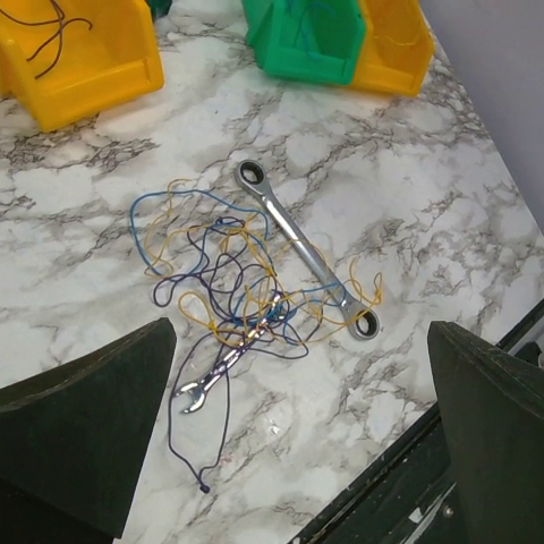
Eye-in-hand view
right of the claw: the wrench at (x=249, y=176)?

No.

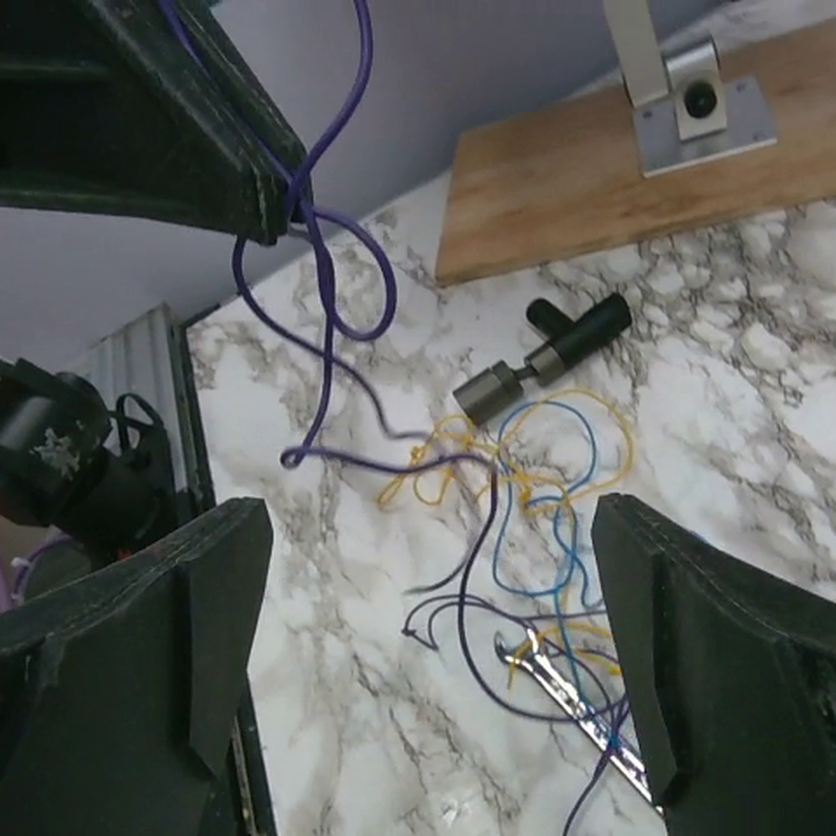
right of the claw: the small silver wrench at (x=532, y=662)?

Yes.

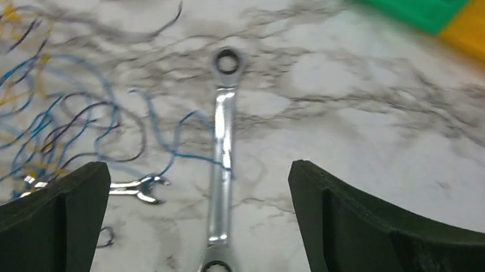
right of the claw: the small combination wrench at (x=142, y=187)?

No.

